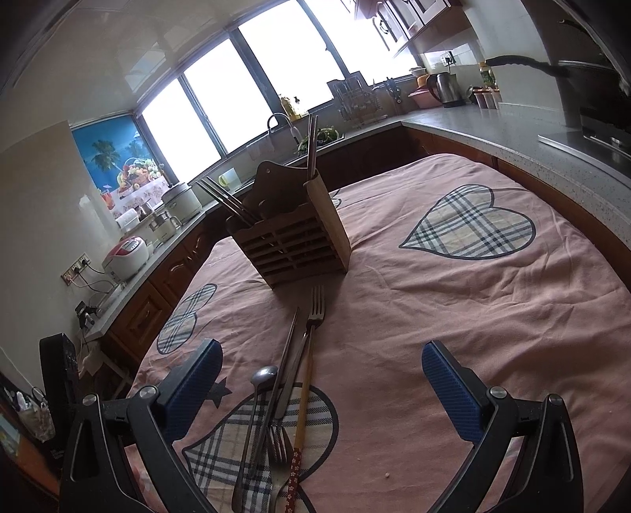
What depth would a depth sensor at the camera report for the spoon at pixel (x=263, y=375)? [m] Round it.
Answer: Roughly 0.25 metres
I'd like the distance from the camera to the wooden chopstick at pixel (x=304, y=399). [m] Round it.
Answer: Roughly 0.21 metres
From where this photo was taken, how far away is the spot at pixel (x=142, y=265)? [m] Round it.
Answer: Roughly 1.19 metres
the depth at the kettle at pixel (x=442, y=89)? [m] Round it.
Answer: Roughly 0.97 metres
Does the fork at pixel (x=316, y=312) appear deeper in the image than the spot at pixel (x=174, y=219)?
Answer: No
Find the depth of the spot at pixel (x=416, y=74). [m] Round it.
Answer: Roughly 1.31 metres
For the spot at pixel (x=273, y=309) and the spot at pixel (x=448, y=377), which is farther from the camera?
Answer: The spot at pixel (x=273, y=309)
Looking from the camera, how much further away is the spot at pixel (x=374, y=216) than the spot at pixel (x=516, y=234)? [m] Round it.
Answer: Roughly 0.21 metres
